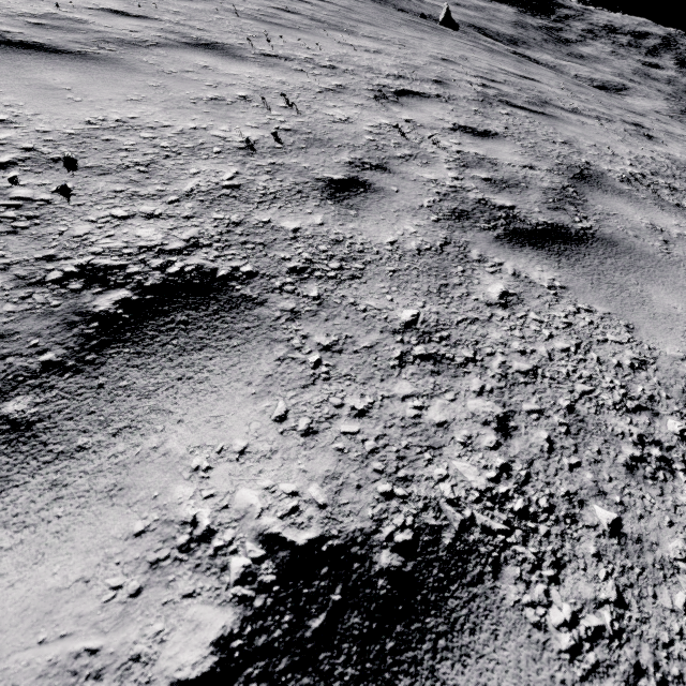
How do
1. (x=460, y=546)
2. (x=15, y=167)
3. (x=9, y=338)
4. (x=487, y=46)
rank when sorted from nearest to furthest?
(x=460, y=546) → (x=9, y=338) → (x=15, y=167) → (x=487, y=46)

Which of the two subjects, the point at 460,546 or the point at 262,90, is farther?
the point at 262,90

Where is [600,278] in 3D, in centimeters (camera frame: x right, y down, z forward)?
(151, -38, 201)

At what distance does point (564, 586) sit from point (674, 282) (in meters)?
2.30

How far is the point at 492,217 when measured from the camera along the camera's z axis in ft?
7.33

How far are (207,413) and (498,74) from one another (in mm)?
9360

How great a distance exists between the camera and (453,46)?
976 centimetres

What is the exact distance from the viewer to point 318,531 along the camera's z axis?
814 millimetres

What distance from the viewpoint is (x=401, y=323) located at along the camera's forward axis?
137 cm

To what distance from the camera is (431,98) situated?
4.05 m

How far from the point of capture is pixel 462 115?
3848 mm

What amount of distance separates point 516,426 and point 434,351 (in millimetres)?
374

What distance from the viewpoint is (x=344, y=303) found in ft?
4.51

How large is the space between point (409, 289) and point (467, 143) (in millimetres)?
2481

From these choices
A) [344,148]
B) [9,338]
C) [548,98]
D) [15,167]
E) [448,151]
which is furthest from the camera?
[548,98]

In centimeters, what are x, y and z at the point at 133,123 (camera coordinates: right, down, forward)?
(-126, -131, 206)

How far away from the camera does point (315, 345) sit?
1200 mm

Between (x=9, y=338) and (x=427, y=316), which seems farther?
(x=427, y=316)

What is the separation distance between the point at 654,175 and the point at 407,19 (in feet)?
49.0

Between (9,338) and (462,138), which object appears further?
(462,138)

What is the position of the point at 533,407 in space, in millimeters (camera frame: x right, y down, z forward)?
(677, 231, 1221)

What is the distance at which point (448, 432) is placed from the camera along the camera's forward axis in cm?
108

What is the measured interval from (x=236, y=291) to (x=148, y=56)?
3167 millimetres
